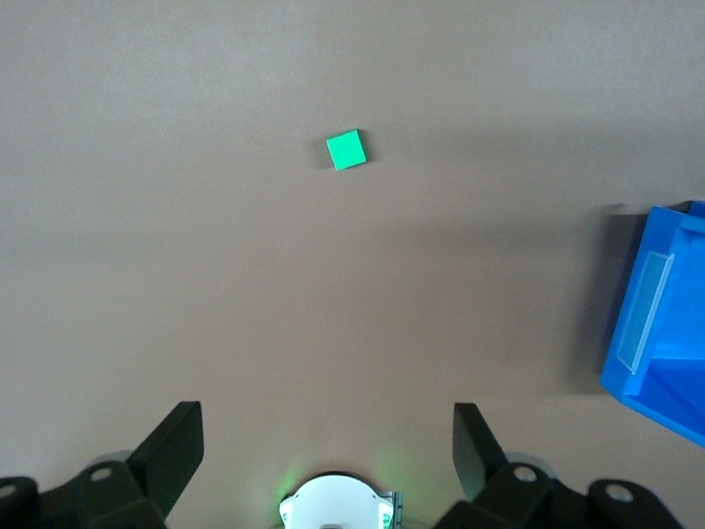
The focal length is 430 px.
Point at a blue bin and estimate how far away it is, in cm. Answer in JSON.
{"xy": [666, 363], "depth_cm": 58.0}
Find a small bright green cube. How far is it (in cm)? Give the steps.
Position in the image: (346, 149)
Endpoints: (341, 134), (351, 166)
Apparent size = √((351 - 341)² + (166 - 134)²) = 34 px
Real size ≈ 3.5 cm
Distance from the camera = focal length · real size / apparent size = 430 · 3.5 / 34 = 44.3 cm
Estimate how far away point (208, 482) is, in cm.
69.2
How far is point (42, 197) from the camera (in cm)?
52.5
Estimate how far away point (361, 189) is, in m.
0.512
